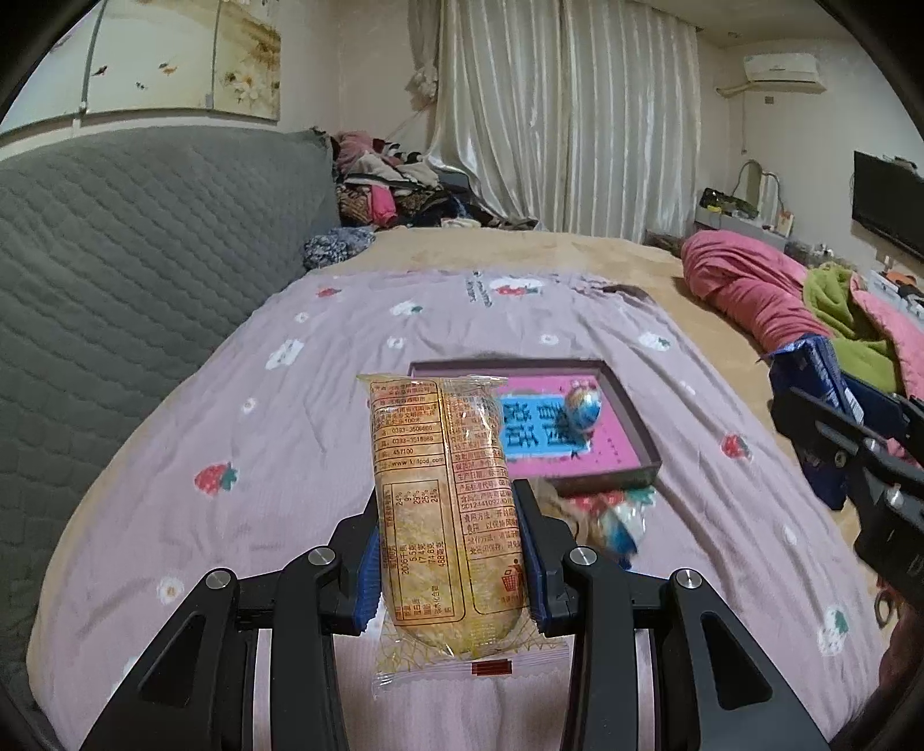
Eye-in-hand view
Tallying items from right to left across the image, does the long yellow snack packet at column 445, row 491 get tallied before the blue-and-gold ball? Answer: No.
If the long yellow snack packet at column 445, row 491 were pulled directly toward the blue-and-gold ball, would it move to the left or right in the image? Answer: Right.
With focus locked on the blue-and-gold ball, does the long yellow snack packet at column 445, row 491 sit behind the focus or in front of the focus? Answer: In front of the focus.
